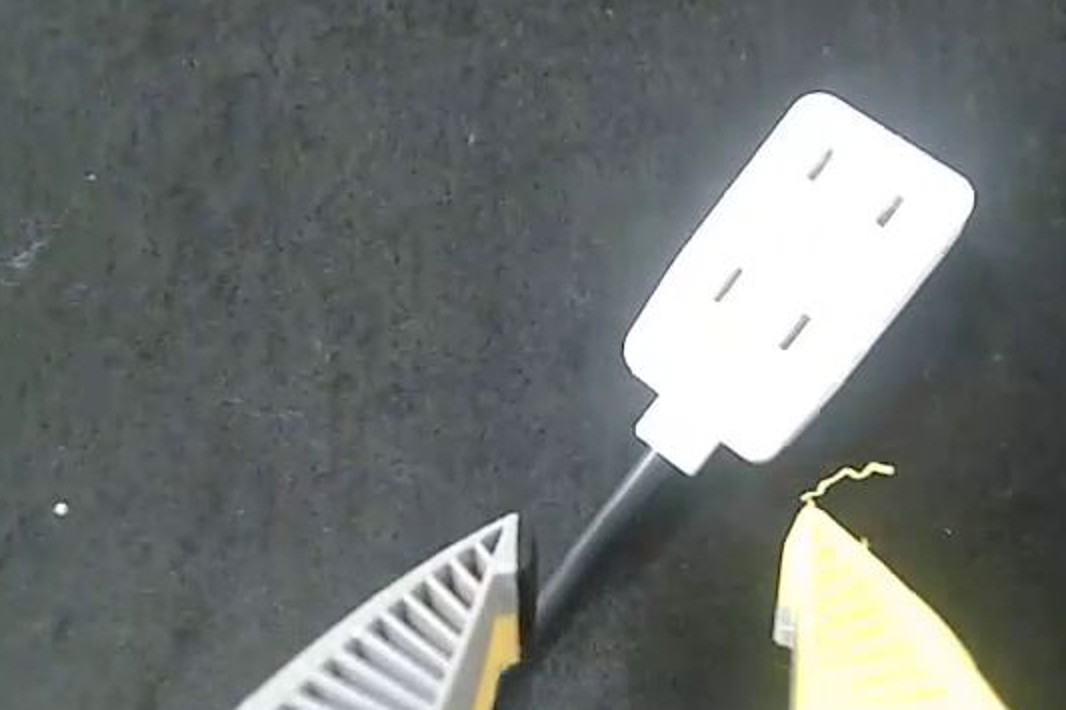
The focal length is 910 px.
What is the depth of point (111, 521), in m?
0.170
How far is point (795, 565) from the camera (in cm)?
11.8
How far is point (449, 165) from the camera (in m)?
0.163
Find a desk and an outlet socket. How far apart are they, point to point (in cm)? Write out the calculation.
Desk: at (197, 237), depth ≈ 17.2 cm
Outlet socket: at (797, 275), depth ≈ 12.8 cm
Offset across the image ≈ 10.3 cm
Depth offset = 17.2 - 12.8 = 4.4 cm
Total distance = √(offset across the image² + depth offset²) = √(10.3² + 4.4²) = 11.2 cm
